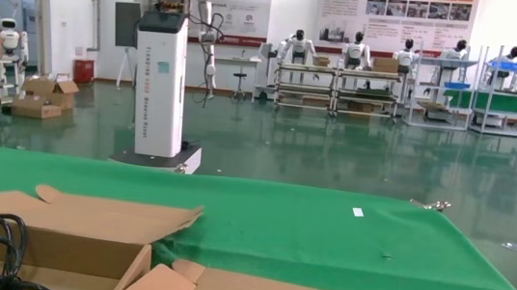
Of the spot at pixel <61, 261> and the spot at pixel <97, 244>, the spot at pixel <97, 244> is higher.
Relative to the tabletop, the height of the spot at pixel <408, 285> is 0 millimetres.
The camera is 291 millimetres above the tabletop.
